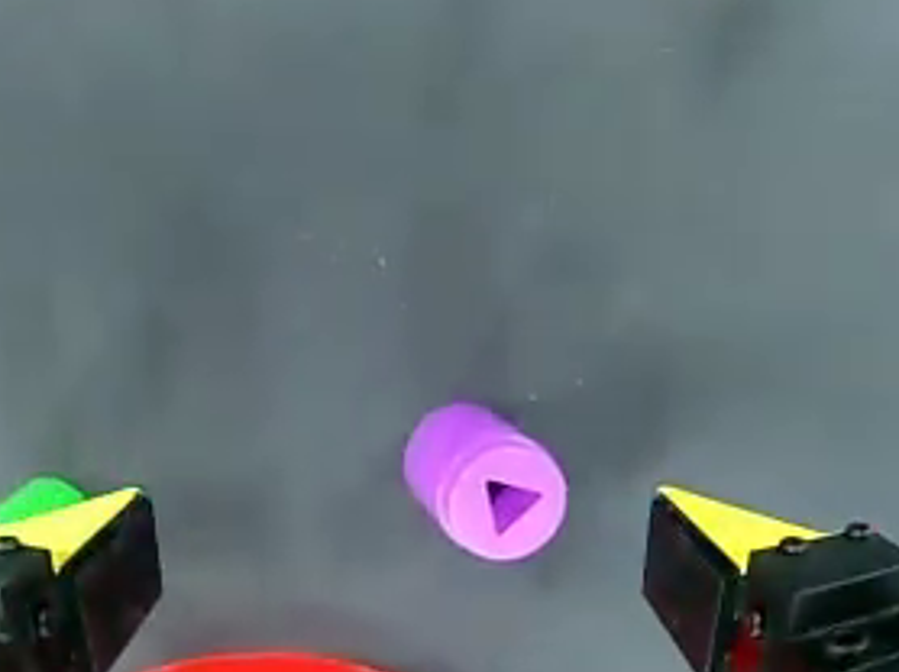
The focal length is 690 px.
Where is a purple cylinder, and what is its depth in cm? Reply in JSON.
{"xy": [486, 483], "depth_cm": 16.3}
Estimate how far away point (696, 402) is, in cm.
21.4
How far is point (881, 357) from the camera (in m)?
0.228
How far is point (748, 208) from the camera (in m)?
0.222
